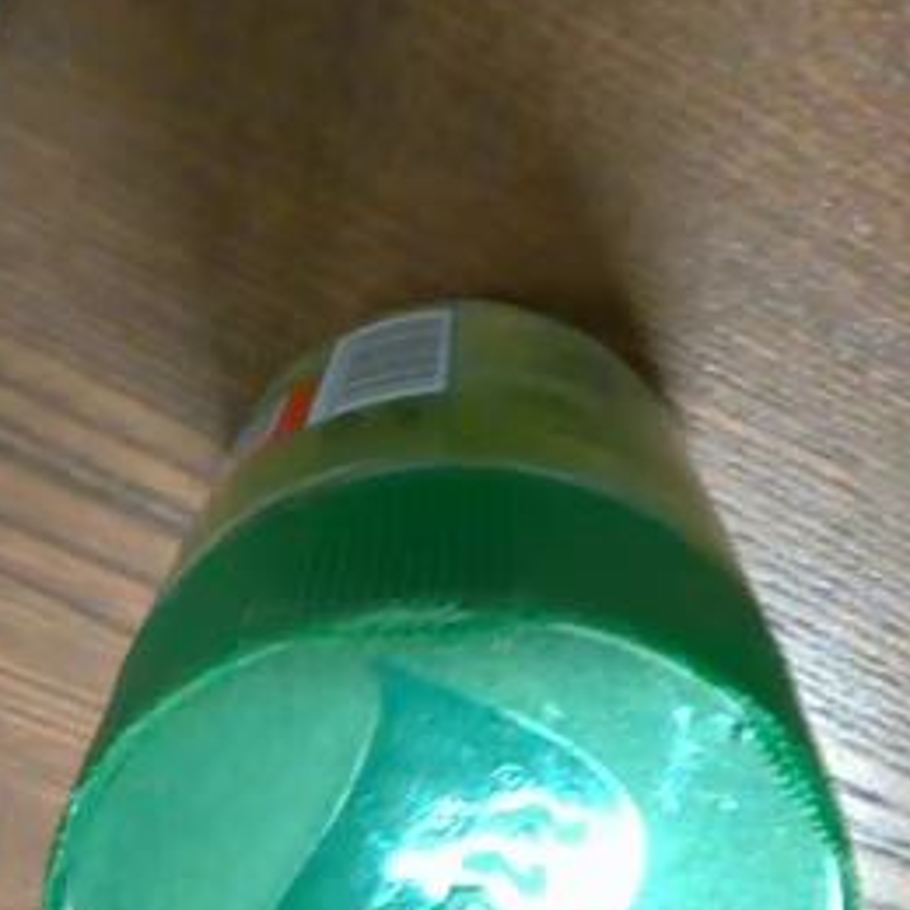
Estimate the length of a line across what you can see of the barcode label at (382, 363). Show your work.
Real span: about 1.6 cm
Opposite edges: (324, 378), (452, 345)
Span in pixels = sqrt((452 - 324)^2 + (378 - 345)^2) = 132 px
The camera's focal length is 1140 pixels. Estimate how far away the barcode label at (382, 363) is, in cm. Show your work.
Depth = focal length * real span / span in pixels = 1140 * 1.6 / 132 = 13.8 cm
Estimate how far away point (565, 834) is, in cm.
8.5
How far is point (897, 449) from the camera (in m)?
0.170
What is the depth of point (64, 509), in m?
0.167
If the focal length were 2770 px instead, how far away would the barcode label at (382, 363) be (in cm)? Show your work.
Depth = focal length * real span / span in pixels = 2770 * 1.6 / 132 = 33.6 cm
